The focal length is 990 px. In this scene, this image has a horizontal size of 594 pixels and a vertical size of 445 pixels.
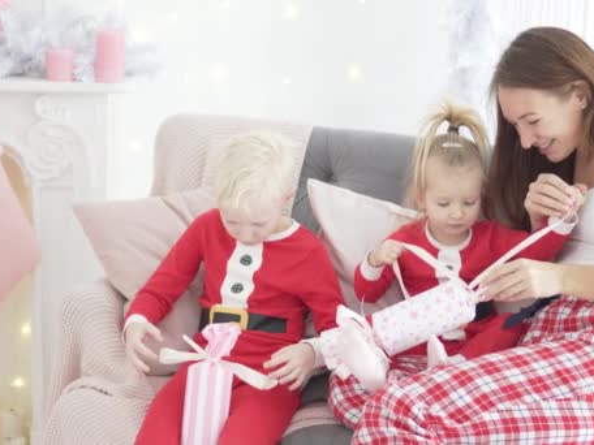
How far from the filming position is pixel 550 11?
2602 millimetres

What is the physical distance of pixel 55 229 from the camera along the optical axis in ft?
8.77

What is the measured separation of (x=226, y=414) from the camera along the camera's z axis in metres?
1.79

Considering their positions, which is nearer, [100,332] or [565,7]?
[100,332]

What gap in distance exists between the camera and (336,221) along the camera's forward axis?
2143mm

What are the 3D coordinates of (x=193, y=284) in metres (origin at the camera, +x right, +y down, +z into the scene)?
(-0.22, 0.13, 2.15)

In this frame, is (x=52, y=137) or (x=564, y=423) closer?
(x=564, y=423)

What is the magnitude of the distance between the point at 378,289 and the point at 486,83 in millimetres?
948

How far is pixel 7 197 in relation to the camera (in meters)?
2.54

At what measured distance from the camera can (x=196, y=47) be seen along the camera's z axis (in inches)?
120

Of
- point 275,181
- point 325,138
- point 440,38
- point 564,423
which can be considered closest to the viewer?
point 564,423

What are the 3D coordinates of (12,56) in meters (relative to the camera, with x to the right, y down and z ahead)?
(-0.72, -0.42, 2.52)

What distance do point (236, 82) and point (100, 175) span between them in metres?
0.64

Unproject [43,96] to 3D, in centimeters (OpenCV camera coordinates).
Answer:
(-65, -32, 257)

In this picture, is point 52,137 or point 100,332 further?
point 52,137

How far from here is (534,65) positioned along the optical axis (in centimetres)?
182

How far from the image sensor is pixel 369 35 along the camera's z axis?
3.06 meters

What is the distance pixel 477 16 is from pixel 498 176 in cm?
80

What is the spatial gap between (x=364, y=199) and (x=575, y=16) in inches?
33.1

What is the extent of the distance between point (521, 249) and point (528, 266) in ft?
0.31

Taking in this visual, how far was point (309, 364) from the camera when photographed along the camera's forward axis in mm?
1868

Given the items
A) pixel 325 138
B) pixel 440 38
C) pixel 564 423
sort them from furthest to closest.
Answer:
1. pixel 440 38
2. pixel 325 138
3. pixel 564 423

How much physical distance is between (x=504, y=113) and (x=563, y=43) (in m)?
0.17
